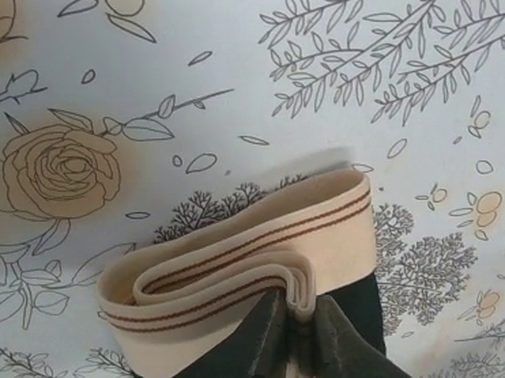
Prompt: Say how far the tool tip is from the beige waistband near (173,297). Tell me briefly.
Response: roughly 3.4 centimeters

